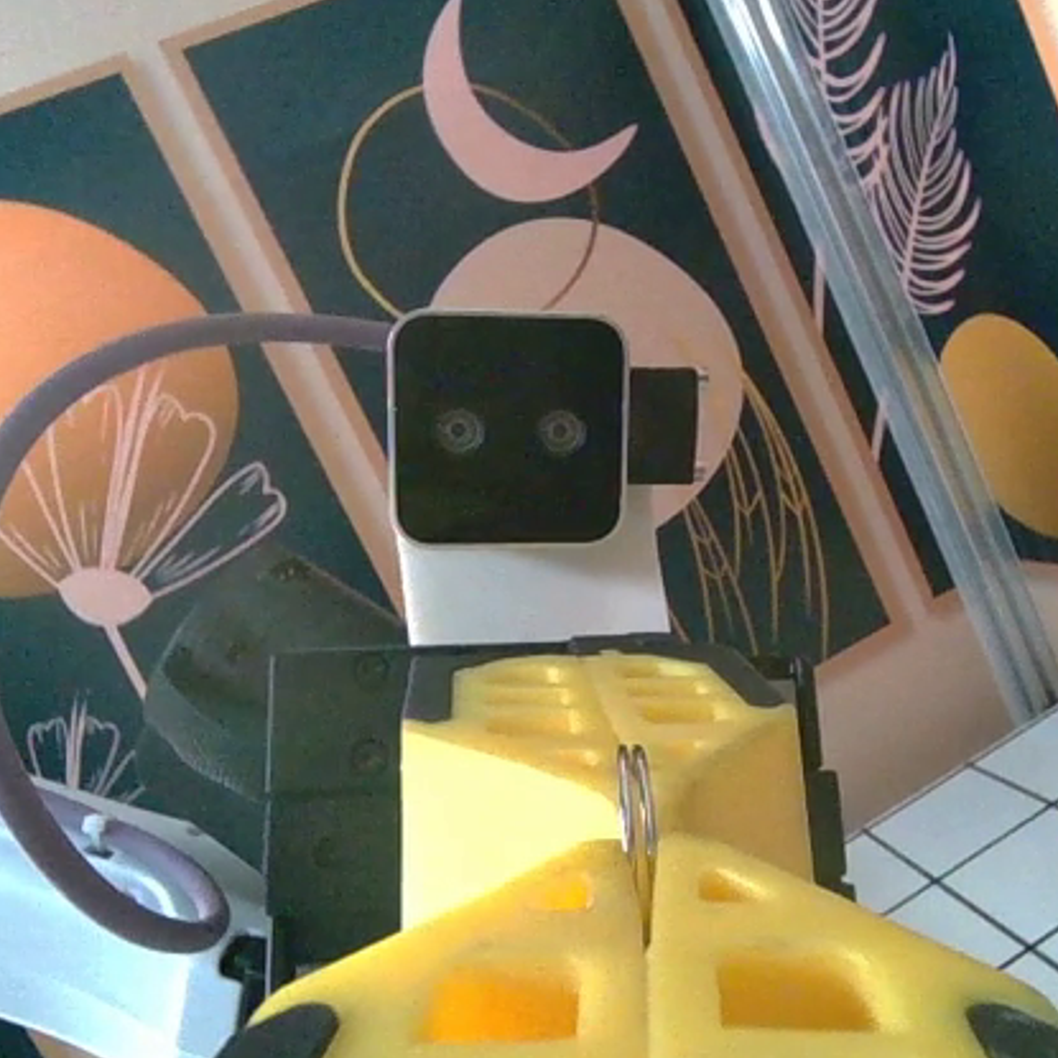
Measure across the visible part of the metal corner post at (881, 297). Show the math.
True span ≈ 5.3 cm
Edges: (841, 315), (904, 288)
Apparent span = √((904 − 841)² + (315 − 288)²) = 69 px
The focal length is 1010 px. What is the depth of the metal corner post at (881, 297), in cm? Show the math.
Distance = focal length × true span ÷ apparent span = 1010 × 5.3 ÷ 69 = 77.6 cm
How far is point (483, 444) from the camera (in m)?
0.183
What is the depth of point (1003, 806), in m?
0.715
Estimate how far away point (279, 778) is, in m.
0.167
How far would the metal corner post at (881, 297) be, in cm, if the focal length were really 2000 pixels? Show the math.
Distance = focal length × true span ÷ apparent span = 2000 × 5.3 ÷ 69 = 153.6 cm
